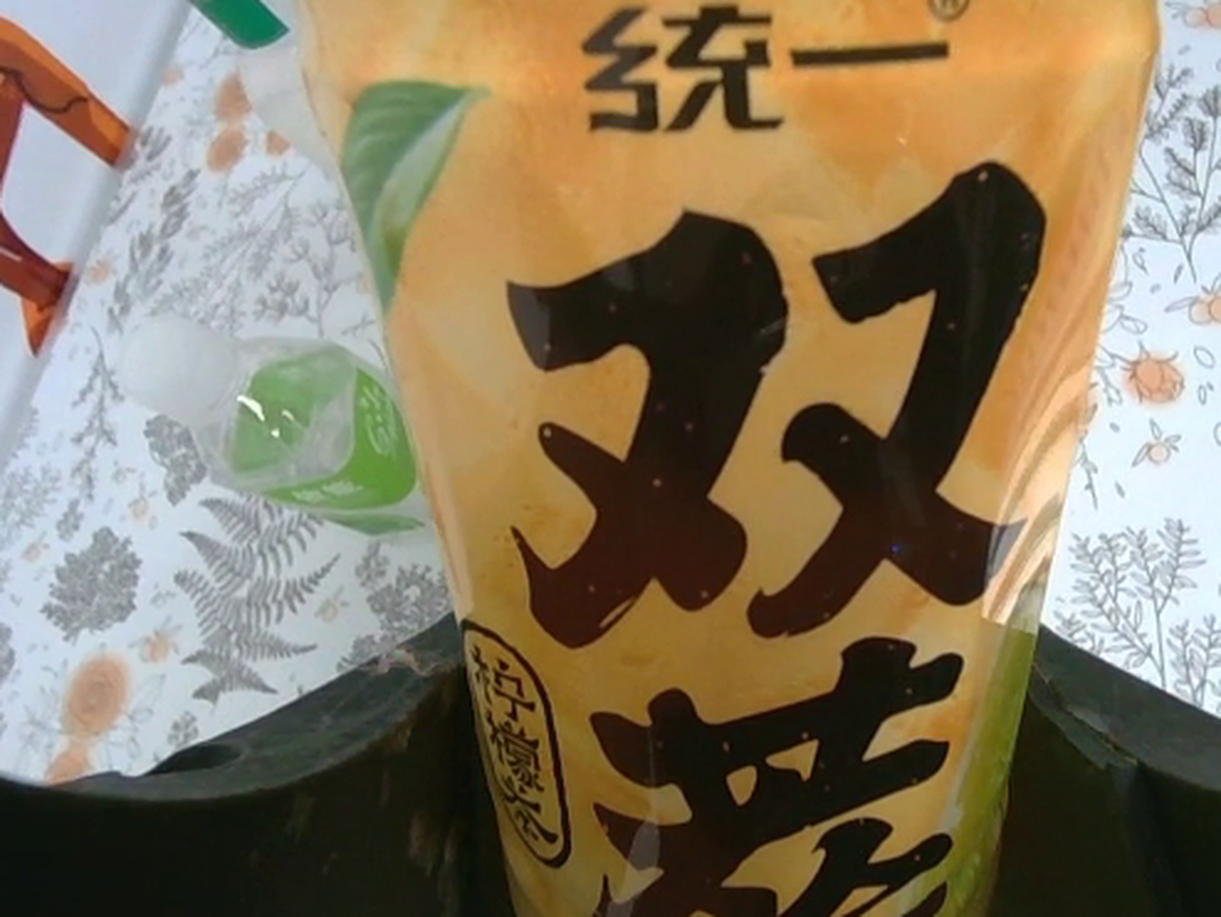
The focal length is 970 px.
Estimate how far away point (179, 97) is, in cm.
60.6
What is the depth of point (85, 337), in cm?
56.3
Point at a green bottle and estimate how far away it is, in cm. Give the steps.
Position in the image: (292, 418)
Opposite edges: (257, 493), (309, 341)
Span in pixels = sqrt((309 - 257)**2 + (493 - 341)**2) = 161 px
Actual span ~ 6.0 cm
Distance = focal length * actual span / span in pixels = 970 * 6.0 / 161 = 36.1 cm
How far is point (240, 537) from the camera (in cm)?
48.3
